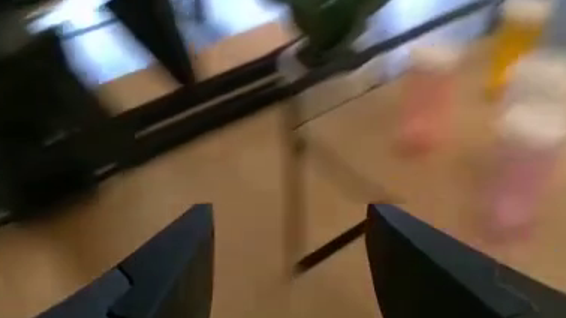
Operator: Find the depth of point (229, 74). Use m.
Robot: 0.613 m
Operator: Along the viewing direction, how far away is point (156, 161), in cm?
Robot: 51.9 cm
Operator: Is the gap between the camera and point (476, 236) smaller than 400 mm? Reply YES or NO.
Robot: YES
